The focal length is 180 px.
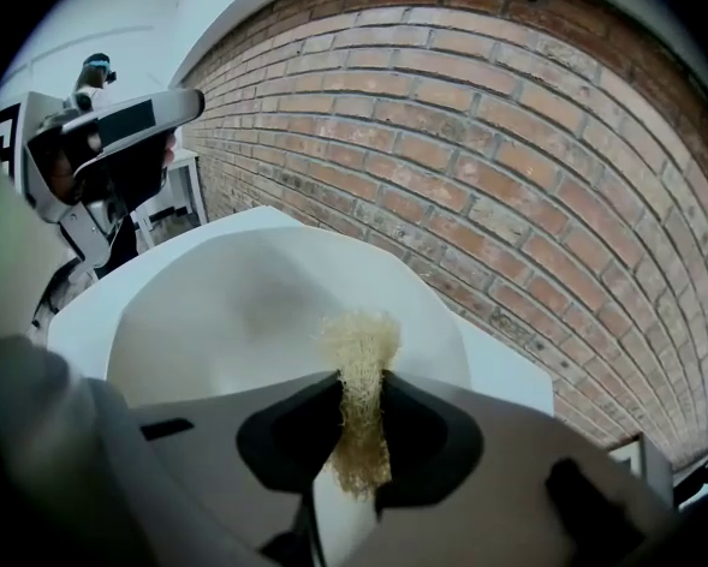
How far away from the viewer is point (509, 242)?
280mm

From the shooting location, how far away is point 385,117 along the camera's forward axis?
29.8cm

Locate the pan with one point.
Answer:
(241,323)

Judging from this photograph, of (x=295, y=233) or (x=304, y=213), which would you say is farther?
(x=304, y=213)

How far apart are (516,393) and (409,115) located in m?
0.561

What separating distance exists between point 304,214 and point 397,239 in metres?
0.339

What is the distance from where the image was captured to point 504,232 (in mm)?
278

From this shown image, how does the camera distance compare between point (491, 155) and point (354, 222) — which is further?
point (354, 222)

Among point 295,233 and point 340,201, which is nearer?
point 295,233

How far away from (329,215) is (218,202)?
1.091m

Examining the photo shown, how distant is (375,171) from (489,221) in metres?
0.267

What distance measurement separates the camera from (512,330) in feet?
1.138

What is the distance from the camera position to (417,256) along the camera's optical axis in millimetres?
418

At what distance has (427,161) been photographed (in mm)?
302

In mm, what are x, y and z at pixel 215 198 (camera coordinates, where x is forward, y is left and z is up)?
(1061, 991, 600)

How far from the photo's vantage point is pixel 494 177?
245 millimetres

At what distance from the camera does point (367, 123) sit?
1.064ft

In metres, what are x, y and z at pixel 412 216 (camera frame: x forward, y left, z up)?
(0.378, -0.130, 0.149)
